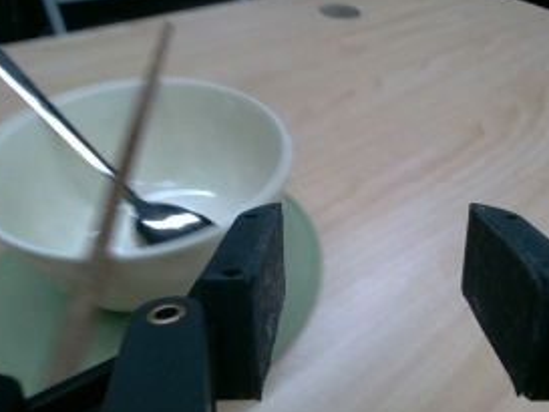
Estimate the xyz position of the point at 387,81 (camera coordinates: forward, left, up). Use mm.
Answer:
(380, -100, 111)

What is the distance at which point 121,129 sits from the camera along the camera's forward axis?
0.234 m

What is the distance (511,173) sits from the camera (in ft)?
0.929

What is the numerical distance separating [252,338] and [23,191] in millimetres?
165

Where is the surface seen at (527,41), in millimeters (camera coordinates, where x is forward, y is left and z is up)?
(457, -282, 185)

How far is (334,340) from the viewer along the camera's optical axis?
19.6 centimetres

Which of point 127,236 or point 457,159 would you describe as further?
point 457,159

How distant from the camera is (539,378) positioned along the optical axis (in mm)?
66

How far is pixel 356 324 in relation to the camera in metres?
0.201

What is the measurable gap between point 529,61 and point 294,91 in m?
0.255

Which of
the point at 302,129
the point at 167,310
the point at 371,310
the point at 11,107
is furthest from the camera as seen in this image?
the point at 11,107

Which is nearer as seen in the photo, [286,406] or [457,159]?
[286,406]

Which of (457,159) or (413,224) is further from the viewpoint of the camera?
(457,159)

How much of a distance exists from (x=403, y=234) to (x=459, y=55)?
27.5 centimetres

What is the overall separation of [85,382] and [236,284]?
0.080ft

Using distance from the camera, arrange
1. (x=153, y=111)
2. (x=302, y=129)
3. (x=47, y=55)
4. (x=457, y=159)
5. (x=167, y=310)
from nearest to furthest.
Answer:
(x=167, y=310)
(x=153, y=111)
(x=457, y=159)
(x=302, y=129)
(x=47, y=55)

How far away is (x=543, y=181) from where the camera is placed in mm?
277

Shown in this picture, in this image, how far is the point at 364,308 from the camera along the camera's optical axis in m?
0.208

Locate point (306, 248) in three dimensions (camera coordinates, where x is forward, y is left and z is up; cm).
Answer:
(23.2, -1.8, -2.3)

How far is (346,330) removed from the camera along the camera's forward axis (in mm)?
199

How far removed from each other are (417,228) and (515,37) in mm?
355

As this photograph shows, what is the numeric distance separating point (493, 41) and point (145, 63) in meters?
0.360

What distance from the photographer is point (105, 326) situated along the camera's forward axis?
20.0 centimetres
